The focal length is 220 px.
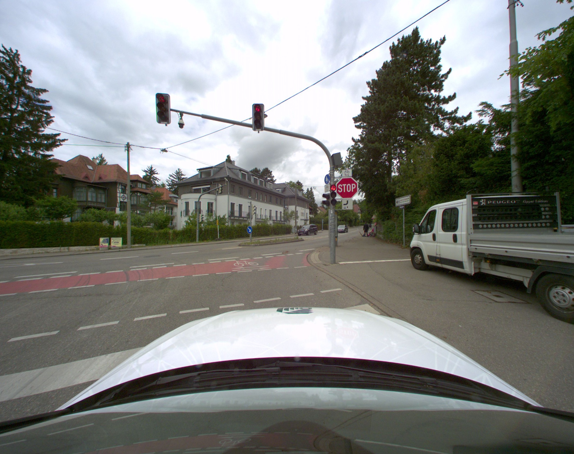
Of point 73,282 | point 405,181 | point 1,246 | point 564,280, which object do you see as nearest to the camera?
point 564,280

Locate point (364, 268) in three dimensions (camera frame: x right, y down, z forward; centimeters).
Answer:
(272, 145, 757)

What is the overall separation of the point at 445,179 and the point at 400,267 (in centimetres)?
495

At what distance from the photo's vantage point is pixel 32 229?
1874 cm

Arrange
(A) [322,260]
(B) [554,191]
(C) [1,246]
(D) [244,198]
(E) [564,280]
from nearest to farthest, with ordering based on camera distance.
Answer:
(E) [564,280]
(B) [554,191]
(A) [322,260]
(C) [1,246]
(D) [244,198]

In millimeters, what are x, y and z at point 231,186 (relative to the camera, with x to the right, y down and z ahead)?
(-9493, -6858, 36998)

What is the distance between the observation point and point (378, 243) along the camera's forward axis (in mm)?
15975

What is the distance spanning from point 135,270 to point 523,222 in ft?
37.7

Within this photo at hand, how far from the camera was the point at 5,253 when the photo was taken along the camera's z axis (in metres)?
17.7

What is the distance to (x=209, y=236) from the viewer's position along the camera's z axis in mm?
27309

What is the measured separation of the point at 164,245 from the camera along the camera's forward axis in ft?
76.4

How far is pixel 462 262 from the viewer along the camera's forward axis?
5.26m

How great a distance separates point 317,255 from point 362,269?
4247 mm

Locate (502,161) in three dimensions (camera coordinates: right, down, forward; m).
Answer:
(7.59, -2.26, 7.44)

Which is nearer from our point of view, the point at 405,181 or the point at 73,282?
the point at 73,282

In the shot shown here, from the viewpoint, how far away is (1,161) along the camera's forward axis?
26544mm

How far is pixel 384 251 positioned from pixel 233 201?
97.4 feet

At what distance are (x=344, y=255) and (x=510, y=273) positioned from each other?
6859mm

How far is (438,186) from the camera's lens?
9903 mm

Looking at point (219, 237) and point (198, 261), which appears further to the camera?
point (219, 237)

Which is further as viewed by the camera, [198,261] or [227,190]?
[227,190]

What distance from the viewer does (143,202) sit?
41.8 m

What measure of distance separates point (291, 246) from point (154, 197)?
36423 mm
